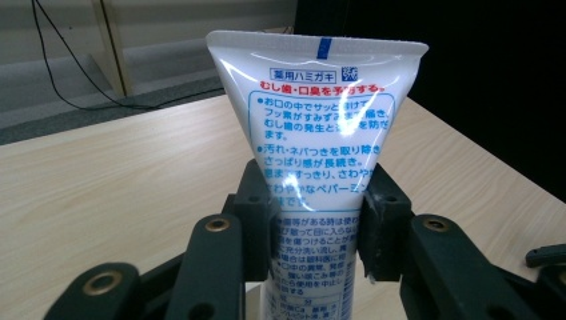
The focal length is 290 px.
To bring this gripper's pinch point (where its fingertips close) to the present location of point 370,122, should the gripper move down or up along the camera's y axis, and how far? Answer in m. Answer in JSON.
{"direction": "up", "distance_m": 0.017}

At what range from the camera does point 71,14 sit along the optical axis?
1072 mm

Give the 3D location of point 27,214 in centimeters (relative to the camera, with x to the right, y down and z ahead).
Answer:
(-23.3, 5.0, 26.3)

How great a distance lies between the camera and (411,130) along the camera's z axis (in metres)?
0.462

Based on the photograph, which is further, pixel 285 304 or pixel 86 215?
pixel 86 215

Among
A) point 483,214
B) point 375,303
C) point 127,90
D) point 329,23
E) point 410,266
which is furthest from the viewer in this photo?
point 127,90

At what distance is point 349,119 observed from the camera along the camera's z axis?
0.264 ft

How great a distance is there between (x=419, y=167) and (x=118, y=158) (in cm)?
38.5

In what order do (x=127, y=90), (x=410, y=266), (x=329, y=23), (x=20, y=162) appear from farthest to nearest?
(x=127, y=90) → (x=329, y=23) → (x=20, y=162) → (x=410, y=266)

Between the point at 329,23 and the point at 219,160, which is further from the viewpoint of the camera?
the point at 329,23

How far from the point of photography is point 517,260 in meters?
0.317

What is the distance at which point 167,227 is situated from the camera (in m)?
0.278

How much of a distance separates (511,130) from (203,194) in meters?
0.859

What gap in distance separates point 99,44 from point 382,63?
145.4 cm

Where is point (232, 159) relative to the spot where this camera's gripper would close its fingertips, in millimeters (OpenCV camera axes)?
(-70, -7, 242)

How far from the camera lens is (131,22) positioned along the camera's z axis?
121.9cm

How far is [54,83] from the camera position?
3.965 ft

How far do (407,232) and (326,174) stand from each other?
26 millimetres

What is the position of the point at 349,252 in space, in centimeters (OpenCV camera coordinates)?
(2.0, 2.8, 8.5)

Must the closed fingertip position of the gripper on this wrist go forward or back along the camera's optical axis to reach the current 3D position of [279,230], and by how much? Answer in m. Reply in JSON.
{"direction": "back", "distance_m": 0.030}

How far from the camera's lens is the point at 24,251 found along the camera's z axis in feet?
0.789

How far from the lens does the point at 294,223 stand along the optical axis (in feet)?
0.267

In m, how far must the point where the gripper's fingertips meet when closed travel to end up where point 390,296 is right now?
0.213

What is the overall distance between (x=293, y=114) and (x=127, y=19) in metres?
1.422

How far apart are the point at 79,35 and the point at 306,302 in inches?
56.18

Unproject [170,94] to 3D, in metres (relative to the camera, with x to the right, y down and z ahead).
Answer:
(-0.598, -0.352, 1.547)
